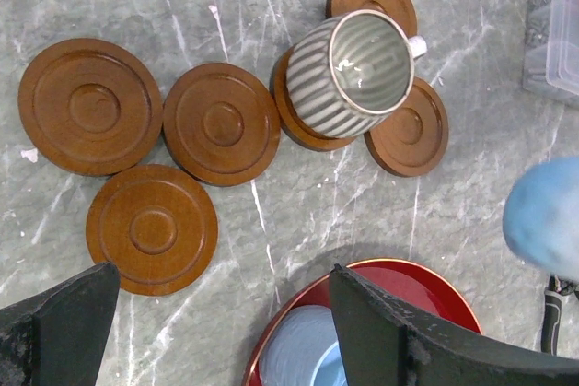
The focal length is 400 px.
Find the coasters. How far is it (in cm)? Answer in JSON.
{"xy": [220, 122], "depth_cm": 35.7}
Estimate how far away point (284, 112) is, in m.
0.373
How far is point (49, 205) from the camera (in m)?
0.313
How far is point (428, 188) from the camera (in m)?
0.446
